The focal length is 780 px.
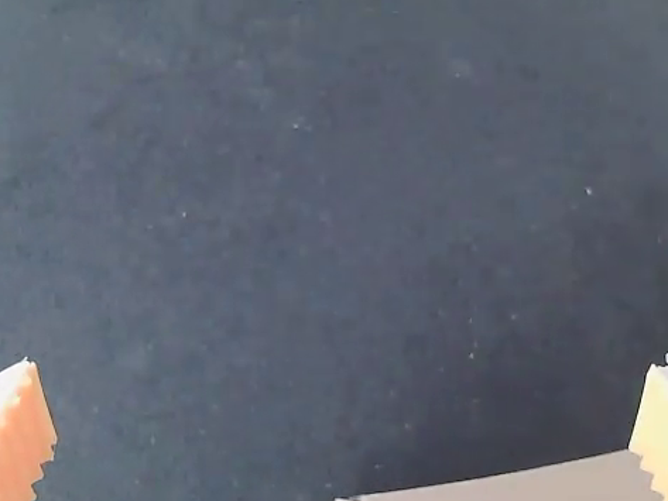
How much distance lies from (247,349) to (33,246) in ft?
0.390

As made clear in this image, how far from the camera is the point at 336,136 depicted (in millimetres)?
380

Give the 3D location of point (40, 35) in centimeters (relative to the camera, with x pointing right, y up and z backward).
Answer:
(-17.2, 12.6, -41.0)

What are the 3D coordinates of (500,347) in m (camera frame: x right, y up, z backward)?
(0.073, -0.043, -0.335)

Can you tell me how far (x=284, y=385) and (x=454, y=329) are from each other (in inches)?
3.06

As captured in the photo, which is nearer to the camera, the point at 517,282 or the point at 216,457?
the point at 216,457

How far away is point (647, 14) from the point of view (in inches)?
16.72

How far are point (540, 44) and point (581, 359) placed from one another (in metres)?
0.181

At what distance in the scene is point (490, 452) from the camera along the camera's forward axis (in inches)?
12.41

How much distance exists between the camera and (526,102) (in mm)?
391

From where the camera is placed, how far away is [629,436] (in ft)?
1.027

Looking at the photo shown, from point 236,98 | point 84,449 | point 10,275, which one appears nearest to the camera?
point 84,449

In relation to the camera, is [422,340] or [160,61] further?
[160,61]

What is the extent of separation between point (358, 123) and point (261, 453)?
0.551 ft

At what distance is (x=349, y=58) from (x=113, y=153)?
0.433 ft

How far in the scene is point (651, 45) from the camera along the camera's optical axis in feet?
1.356

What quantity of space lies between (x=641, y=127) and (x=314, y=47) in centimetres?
18.2

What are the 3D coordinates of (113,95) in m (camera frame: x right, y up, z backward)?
(-0.117, 0.082, -0.391)

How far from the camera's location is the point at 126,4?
42.0 cm

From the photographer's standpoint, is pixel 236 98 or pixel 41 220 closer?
pixel 41 220

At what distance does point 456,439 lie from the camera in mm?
318

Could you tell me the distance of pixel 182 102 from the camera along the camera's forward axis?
388 mm

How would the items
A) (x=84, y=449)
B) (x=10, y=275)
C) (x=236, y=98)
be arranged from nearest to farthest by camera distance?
1. (x=84, y=449)
2. (x=10, y=275)
3. (x=236, y=98)
